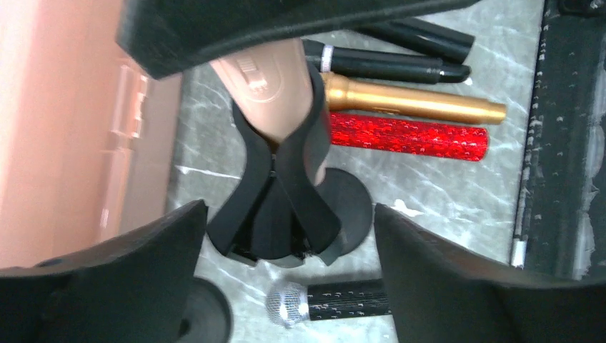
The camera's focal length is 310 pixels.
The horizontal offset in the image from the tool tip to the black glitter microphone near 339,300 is 47 millimeters to the right.
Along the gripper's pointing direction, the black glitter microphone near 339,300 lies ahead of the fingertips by 25 millimeters.
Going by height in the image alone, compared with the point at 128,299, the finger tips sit higher.
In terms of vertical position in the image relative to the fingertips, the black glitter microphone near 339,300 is further down.
